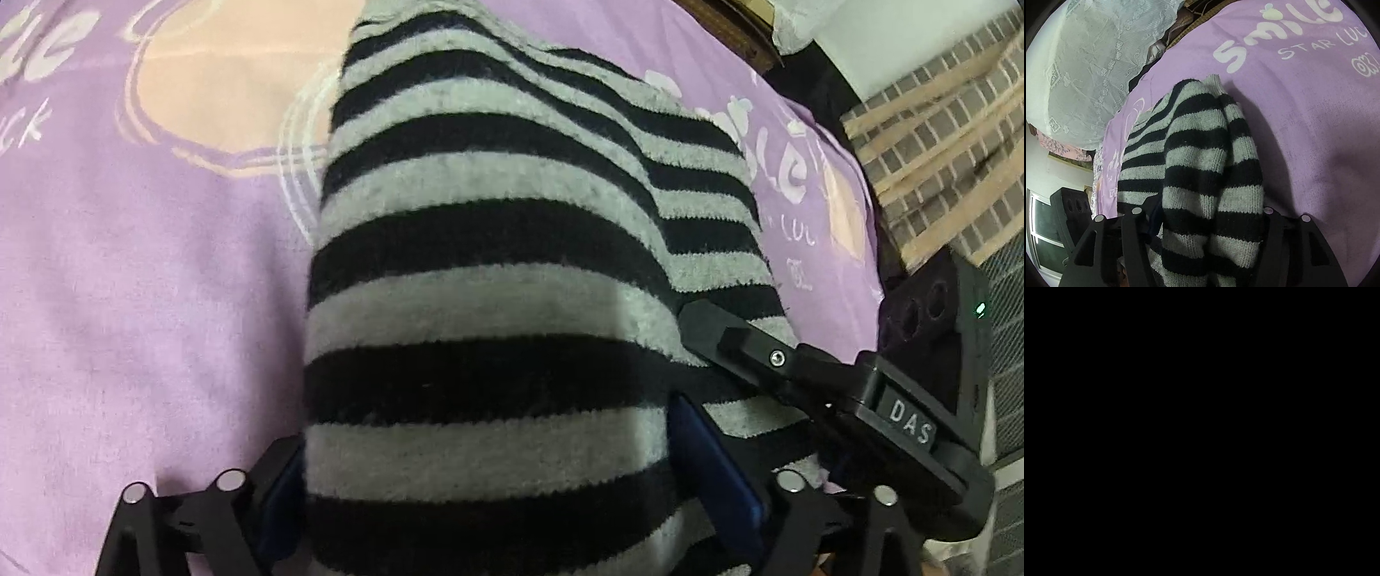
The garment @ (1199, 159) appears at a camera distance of 8.7 cm.
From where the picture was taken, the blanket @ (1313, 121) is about 7.3 cm away.
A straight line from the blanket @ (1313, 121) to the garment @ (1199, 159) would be 8.7 cm long.
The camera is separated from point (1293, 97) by 8.8 cm.
